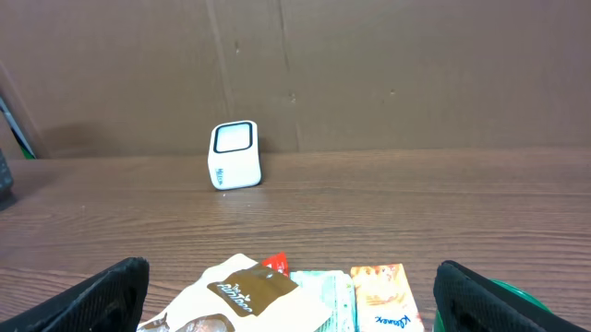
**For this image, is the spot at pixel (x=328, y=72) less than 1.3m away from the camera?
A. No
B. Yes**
B

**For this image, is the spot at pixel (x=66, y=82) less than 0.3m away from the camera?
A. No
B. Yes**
A

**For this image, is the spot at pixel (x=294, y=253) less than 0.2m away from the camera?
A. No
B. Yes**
A

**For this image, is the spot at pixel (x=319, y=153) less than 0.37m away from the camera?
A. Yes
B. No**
B

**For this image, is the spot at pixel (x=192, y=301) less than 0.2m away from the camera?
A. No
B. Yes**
A

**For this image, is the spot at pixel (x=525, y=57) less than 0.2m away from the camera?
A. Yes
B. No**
B

